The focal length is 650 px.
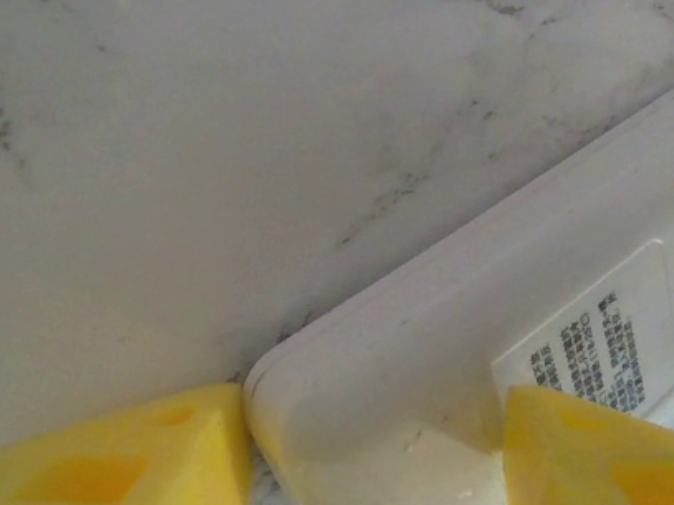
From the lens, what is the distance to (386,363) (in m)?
0.084

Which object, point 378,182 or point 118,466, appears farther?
point 378,182

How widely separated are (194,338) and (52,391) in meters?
0.018

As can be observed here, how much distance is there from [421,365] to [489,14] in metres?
0.053

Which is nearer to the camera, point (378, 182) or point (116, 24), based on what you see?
point (116, 24)

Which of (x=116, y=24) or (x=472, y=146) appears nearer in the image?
(x=116, y=24)

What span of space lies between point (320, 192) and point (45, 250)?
35mm

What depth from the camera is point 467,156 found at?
10.1cm

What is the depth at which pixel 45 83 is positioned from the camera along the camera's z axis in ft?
0.236

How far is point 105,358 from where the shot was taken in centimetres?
8.3

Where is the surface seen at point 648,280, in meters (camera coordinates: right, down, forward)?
(0.049, 0.004, 0.100)

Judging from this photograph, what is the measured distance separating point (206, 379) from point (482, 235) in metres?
0.045

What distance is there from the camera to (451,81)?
96 millimetres

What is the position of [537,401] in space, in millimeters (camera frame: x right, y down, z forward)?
(26, 19, 84)

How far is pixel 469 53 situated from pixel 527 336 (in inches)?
1.68

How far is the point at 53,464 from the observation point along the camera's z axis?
72 millimetres

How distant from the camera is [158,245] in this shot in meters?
0.083

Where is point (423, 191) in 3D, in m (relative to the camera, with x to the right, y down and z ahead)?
(0.013, -0.009, 0.099)

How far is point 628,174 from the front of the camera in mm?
99

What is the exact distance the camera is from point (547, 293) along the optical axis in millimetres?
92

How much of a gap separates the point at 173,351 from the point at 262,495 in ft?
0.095
